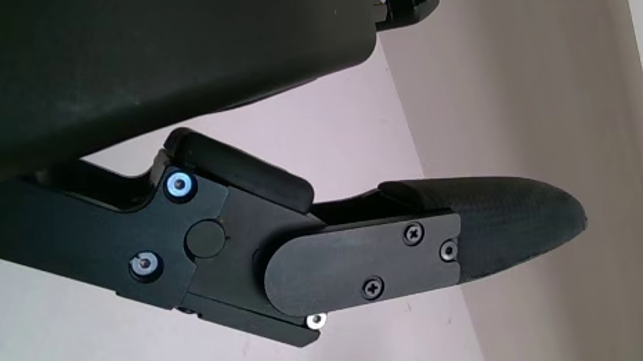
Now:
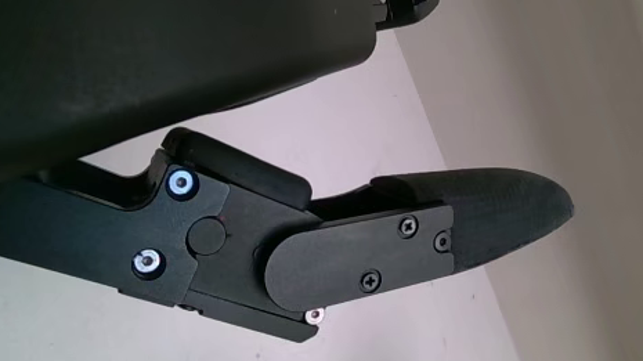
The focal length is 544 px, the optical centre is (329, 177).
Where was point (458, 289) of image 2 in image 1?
[435, 314]
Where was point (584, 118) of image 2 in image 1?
[565, 151]
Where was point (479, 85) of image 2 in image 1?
[466, 112]
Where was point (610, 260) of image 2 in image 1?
[584, 290]
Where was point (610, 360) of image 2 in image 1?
out of view
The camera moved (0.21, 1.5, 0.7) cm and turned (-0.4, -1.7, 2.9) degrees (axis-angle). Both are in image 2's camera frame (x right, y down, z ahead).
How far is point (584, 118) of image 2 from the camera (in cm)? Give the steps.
In image 1: (565, 151)
Lens distortion: small
With the camera's turn undone = (565, 151) rotated by (0.4, 1.7, -2.9) degrees = (583, 134)
Shift in y = 134 − 118 = 16 px
Pixels from centre = 134 − 177 = -43 px
Depth = (focal length × move down − pixels from centre × move ahead) / shift = (544 × 1.5 − (-43) × 0.7) / 16 = (816 − (-30.1)) / 16 = 846.1 / 16 = 52.9 cm
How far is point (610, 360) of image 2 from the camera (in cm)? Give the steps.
In image 1: out of view, so can't triangulate
Depth ≈ 60.0 cm
